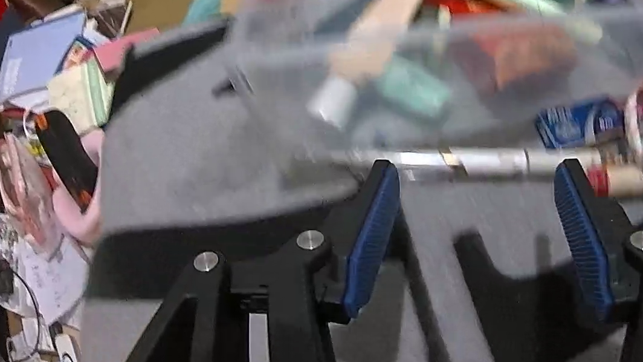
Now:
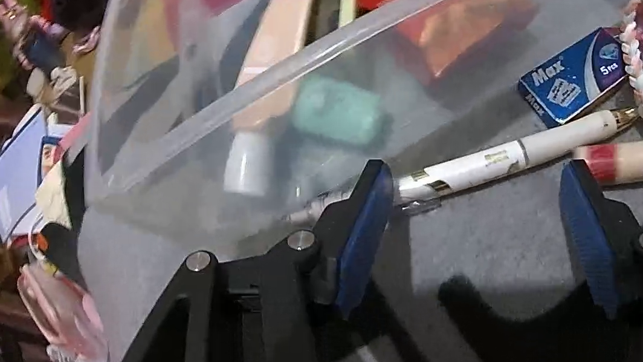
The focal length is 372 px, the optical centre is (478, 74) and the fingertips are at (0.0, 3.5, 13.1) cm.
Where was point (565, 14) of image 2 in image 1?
[592, 76]
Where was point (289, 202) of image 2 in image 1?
[354, 141]
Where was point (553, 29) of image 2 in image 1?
[580, 85]
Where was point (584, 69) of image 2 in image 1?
[586, 120]
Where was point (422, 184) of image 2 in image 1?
[446, 164]
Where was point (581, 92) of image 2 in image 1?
[580, 135]
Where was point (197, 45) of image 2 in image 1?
[298, 9]
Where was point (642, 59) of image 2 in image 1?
[638, 122]
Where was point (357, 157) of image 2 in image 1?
[415, 126]
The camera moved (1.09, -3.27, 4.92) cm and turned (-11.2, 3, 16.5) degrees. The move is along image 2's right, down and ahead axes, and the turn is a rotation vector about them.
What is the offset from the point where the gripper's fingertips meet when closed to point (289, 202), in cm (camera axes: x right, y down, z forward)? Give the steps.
Match in image 1: (354, 141)
Lens distortion: too large to triangulate
Depth ≈ 12.1 cm
Right of the camera ≈ -7.1 cm
Down from the camera ≈ 4.8 cm
From the fingertips = (right, down, depth) − fingertips = (-7.1, 4.8, 12.1) − (0.0, 3.5, 13.1) = (-7.1, 1.3, -1.0) cm
Would closing now pinch that exact spot? no
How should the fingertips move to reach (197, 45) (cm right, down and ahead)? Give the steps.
Match in image 1: (298, 9)
Lens distortion: too large to triangulate
Depth ≈ 16.9 cm
Right of the camera ≈ -16.2 cm
Down from the camera ≈ -1.7 cm
From the fingertips = (right, down, depth) − fingertips = (-16.2, -1.7, 16.9) − (0.0, 3.5, 13.1) = (-16.2, -5.2, 3.8) cm
Would closing now pinch that exact spot? no
